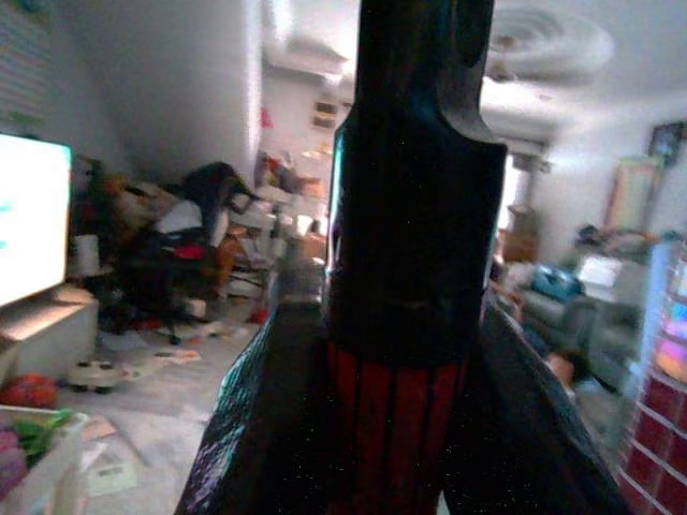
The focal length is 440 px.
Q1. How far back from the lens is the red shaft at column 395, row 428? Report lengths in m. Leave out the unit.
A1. 0.064

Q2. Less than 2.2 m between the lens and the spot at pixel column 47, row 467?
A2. Yes.

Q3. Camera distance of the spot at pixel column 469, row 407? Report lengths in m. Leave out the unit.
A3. 0.061

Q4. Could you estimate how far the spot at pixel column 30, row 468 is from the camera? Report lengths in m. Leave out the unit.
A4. 0.838

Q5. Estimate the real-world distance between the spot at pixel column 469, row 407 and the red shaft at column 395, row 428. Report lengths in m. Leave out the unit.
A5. 0.011

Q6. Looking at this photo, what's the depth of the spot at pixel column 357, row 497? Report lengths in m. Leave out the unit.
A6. 0.070

